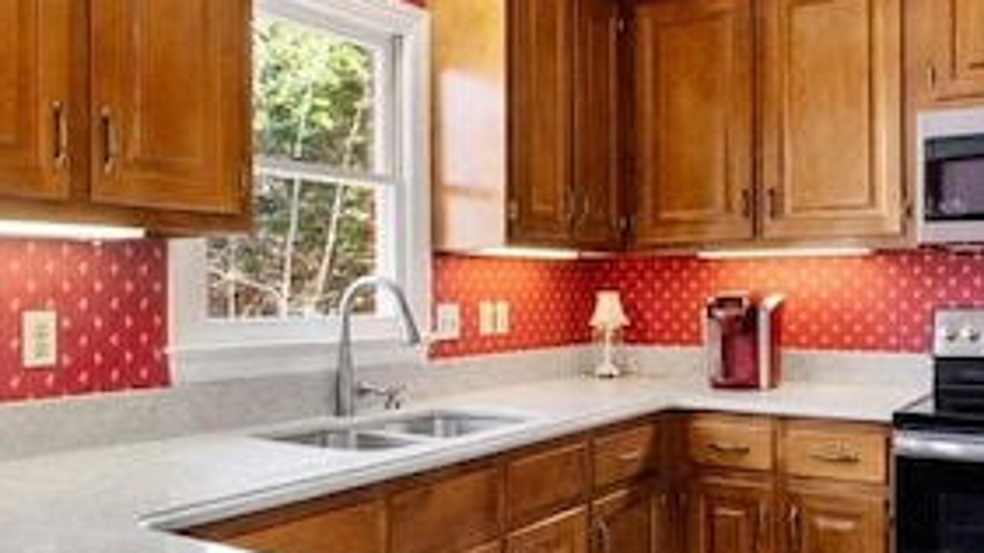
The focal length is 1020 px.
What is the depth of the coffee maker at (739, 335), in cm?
342.0
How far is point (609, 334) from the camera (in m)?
3.791
